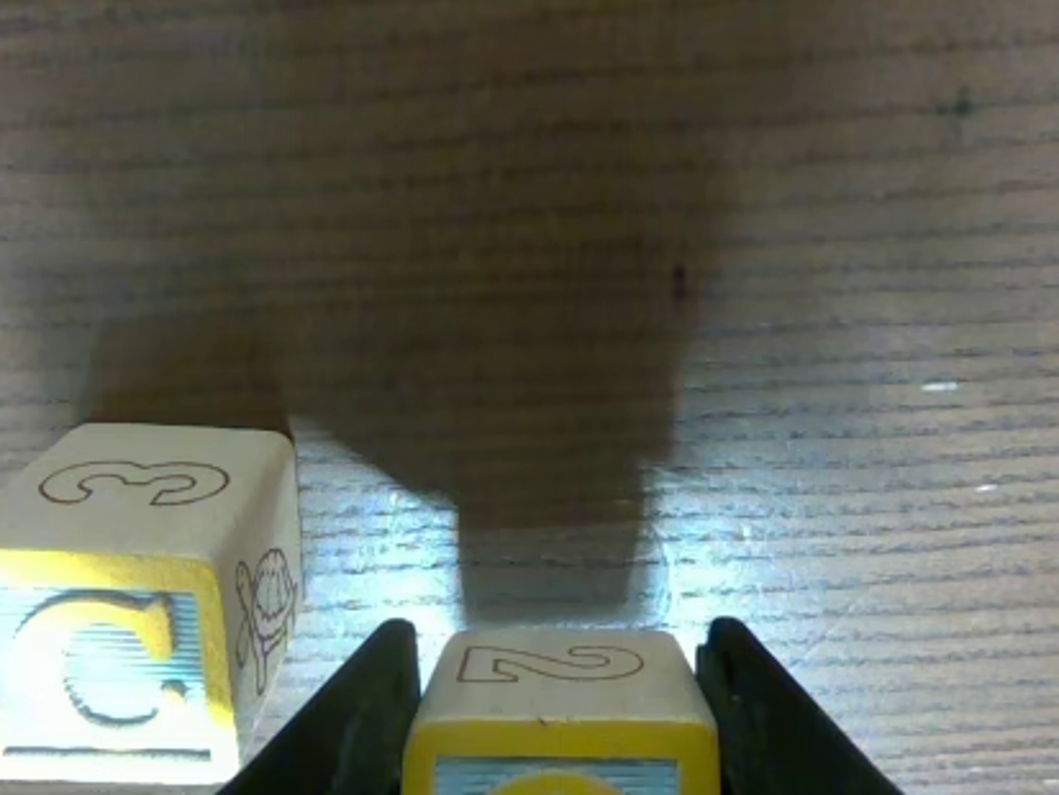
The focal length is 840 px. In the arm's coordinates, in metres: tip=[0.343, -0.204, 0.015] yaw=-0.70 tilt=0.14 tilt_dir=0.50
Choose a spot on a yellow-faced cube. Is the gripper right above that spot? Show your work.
Yellow-faced cube: pixel (560, 747)
Going straight down, the gripper lands at: (532, 560)
Error right in the picture ≈ 0.001 m
Error up in the picture ≈ 0.008 m (measured in the arm's xy plane; from this camera angle, the point appears below the landing spot)
Picture right, in the arm's axes = (cos(yaw), sin(yaw)) = (cos(-0.70), sin(-0.70)) = (0.765, -0.644)
Picture up, in the arm's axes = (-sin(yaw), cos(yaw)) = (0.644, 0.765)
Move = error right * picture right + error up * picture up = 0.001 * (0.765, -0.644) + 0.008 * (0.644, 0.765) = (0.006, 0.005) m
Target = tip + move = (0.343, -0.204) + (0.006, 0.005) = (0.349, -0.199) m
Length of the move = sqrt(0.006^2 + 0.005^2) = 0.008 m
Lined up (within 0.02 m)? 0.008 < 0.02, so yes
